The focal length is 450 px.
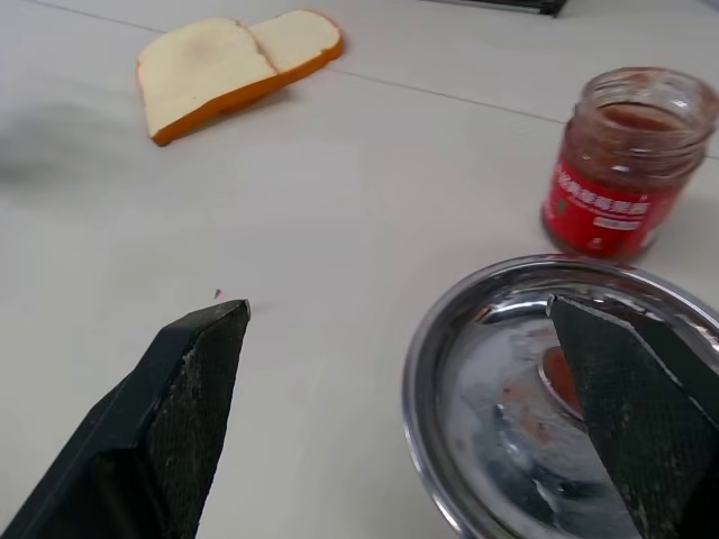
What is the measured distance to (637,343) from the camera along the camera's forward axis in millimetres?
72

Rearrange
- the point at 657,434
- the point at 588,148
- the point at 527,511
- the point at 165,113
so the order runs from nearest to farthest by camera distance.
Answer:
the point at 657,434, the point at 527,511, the point at 588,148, the point at 165,113

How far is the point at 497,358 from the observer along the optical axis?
200 millimetres

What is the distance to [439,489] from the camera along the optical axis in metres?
0.160

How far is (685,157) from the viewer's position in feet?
0.616

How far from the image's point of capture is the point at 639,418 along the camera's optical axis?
0.230 ft

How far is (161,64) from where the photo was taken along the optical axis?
0.408 m

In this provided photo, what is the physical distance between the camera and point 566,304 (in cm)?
9.8

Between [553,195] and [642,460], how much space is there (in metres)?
0.177

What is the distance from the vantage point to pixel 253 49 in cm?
39.7

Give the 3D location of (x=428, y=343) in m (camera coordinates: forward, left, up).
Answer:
(0.199, -0.033, -0.033)

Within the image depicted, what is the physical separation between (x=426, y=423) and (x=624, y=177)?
0.135 meters

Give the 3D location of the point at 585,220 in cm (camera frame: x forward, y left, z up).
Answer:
(21.3, -11.2, 2.4)

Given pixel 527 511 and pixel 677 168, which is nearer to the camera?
pixel 527 511

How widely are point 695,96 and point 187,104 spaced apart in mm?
335

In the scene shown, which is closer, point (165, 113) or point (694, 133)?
point (694, 133)

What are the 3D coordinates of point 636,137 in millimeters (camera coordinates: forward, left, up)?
(178, -115, 54)

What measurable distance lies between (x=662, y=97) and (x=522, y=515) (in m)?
0.173

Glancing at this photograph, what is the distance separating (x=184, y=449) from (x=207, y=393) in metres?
0.011

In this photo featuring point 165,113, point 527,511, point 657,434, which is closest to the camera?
point 657,434

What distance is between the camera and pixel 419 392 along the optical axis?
0.607 ft

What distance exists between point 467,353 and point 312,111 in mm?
238
